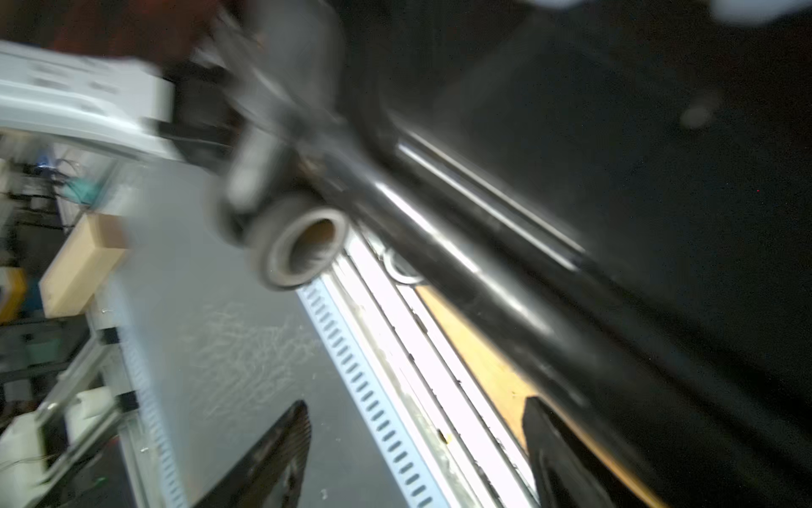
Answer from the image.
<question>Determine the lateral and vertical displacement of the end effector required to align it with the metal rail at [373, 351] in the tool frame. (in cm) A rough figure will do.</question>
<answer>Left: 4 centimeters, then down: 15 centimeters.</answer>
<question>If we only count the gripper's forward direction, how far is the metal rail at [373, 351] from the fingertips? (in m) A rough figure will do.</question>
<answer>0.18 meters.</answer>
